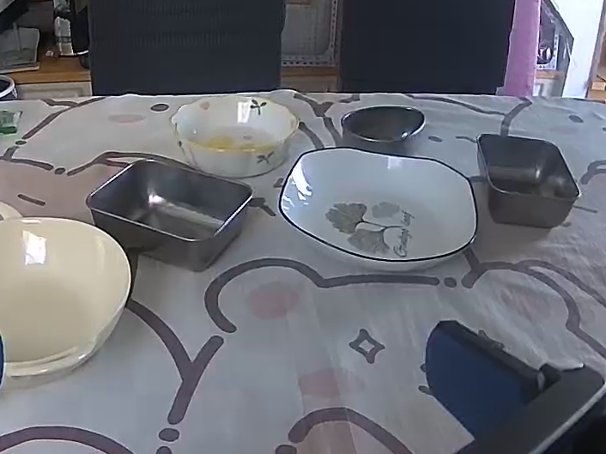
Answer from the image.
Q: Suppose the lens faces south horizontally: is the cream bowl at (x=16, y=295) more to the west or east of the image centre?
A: East
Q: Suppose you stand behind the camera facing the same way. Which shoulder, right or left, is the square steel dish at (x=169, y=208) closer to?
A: Left
